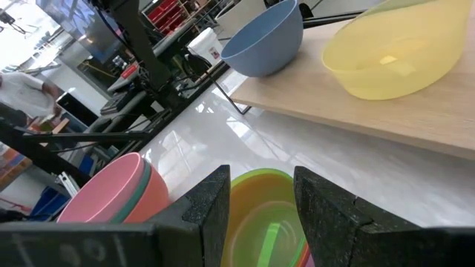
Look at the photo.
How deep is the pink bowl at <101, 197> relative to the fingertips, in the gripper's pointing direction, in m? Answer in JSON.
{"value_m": 0.242}

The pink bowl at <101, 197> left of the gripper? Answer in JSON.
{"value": true}

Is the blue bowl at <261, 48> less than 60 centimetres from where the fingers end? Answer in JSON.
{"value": true}

